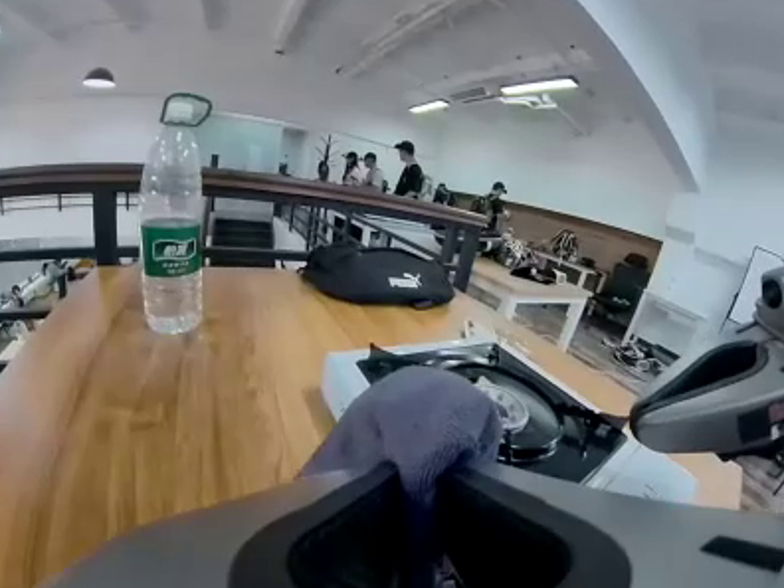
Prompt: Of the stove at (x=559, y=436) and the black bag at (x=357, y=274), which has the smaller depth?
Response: The stove.

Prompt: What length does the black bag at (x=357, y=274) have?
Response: About 35.6 centimeters.

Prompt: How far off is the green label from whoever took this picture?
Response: About 33.6 centimeters.

